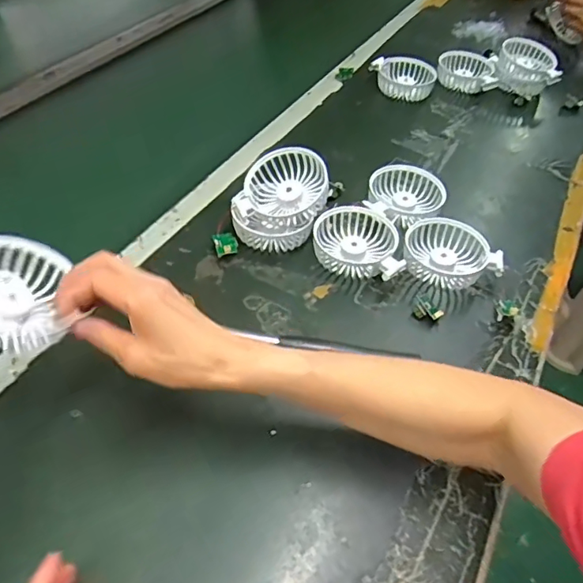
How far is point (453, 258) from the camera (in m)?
0.583
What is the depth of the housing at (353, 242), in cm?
58.2
